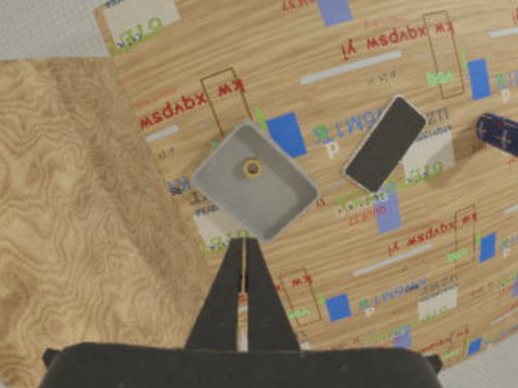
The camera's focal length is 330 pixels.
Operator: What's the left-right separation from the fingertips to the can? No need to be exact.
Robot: About 39 centimetres right.
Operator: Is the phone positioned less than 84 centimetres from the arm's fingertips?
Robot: Yes
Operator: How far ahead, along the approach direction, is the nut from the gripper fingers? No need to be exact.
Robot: The nut is 30 centimetres ahead.
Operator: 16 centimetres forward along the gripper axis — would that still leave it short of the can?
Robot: Yes
